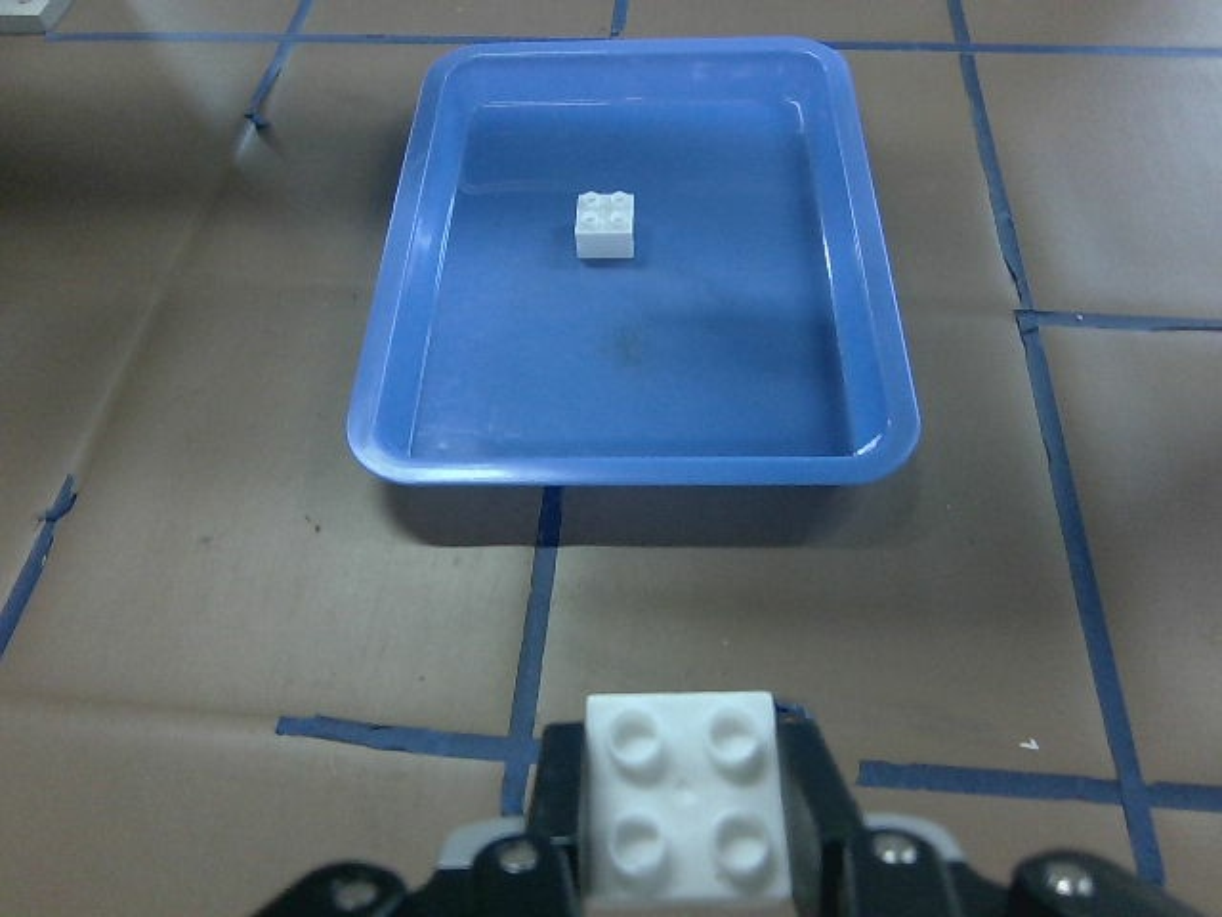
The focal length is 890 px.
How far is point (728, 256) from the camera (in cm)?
50.6
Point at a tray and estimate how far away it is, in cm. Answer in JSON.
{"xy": [732, 354], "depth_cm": 46.6}
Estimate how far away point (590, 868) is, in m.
0.136
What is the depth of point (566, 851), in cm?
11.9
